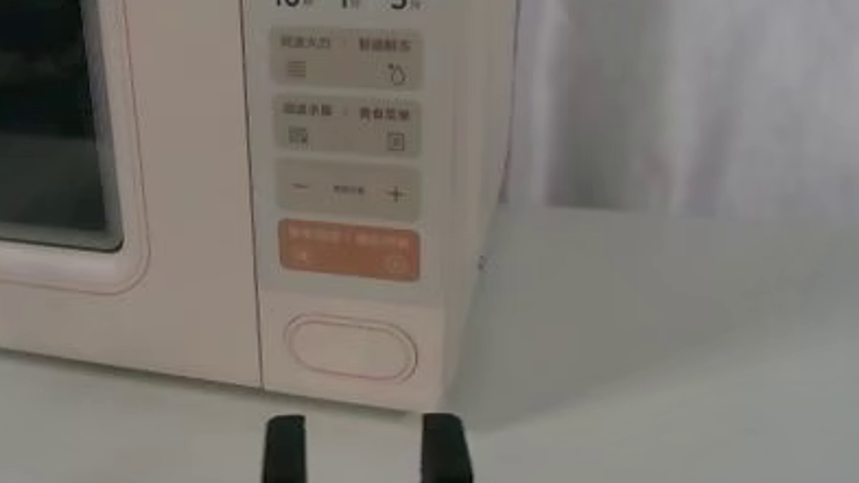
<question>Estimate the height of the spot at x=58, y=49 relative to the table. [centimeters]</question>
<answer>16.3</answer>
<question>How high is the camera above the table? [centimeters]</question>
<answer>24.6</answer>
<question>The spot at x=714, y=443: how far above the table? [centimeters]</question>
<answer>0.0</answer>
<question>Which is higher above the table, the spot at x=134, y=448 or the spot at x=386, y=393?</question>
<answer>spot at x=386, y=393</answer>
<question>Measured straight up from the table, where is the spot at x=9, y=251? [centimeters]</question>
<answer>6.5</answer>
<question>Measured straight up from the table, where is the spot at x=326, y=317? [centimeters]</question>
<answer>5.5</answer>
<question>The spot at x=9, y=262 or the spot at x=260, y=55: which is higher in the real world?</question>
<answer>spot at x=260, y=55</answer>
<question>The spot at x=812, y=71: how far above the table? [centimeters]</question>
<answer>8.6</answer>
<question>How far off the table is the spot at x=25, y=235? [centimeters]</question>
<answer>7.3</answer>
